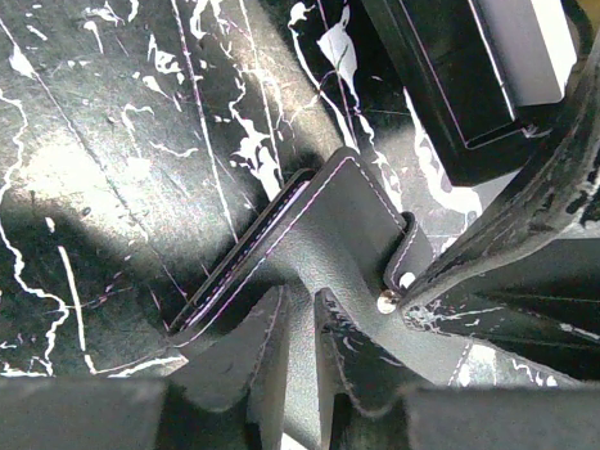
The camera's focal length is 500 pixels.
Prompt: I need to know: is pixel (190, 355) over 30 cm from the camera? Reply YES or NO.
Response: NO

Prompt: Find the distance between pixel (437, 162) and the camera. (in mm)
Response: About 205 mm

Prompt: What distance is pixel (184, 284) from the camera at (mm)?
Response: About 148 mm

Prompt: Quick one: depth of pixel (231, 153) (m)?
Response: About 0.152 m

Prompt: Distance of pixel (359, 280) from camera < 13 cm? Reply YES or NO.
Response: NO

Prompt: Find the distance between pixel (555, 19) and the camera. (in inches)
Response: About 5.7 in

